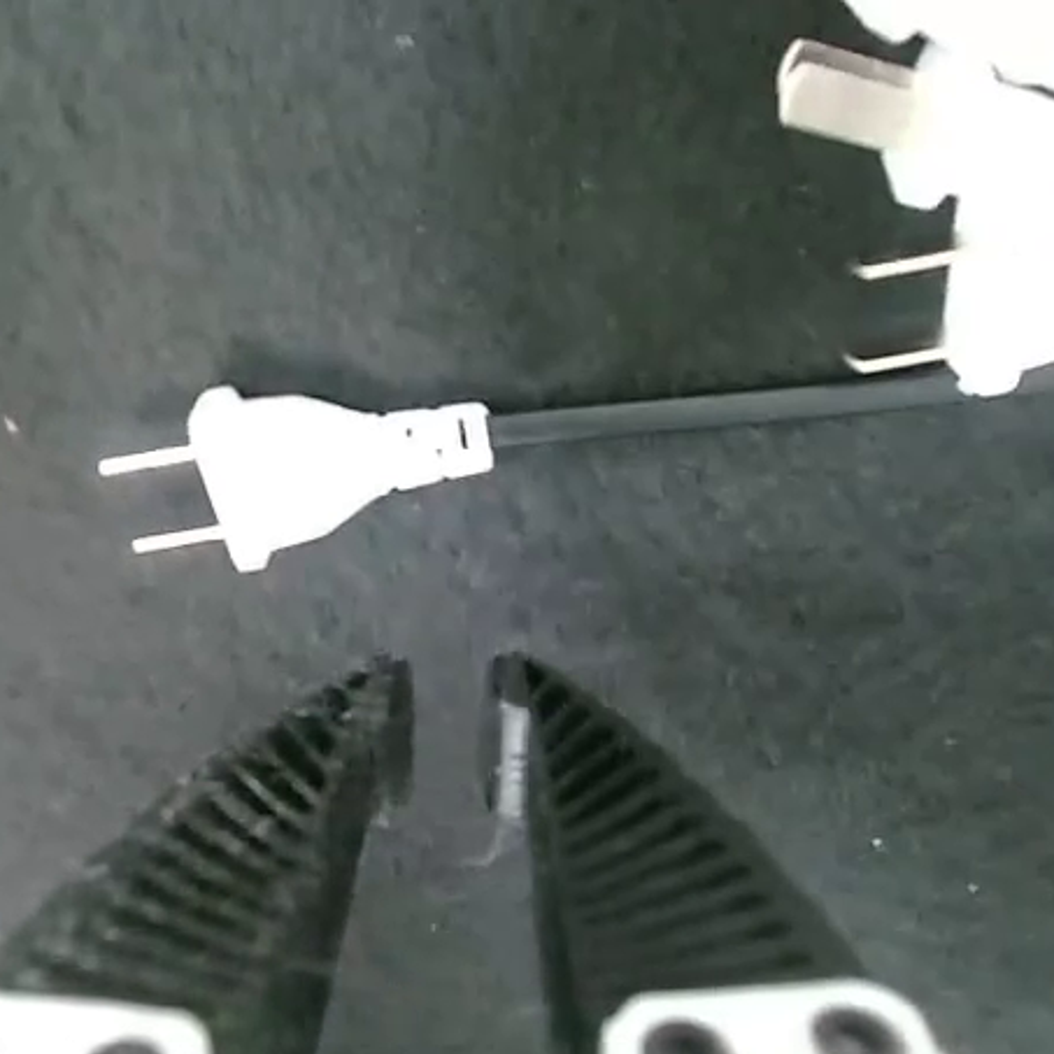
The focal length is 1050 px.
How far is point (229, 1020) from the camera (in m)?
0.079
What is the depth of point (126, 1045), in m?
0.074
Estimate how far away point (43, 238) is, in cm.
14.4
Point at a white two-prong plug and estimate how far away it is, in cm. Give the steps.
Position in the image: (317, 454)
Edges: (274, 396), (332, 531)
Span in the image = √((332 - 274)² + (531 - 396)²) = 147 px
Actual span ≈ 2.2 cm
Distance from the camera = focal length × actual span / span in the image = 1050 × 2.2 / 147 = 15.7 cm
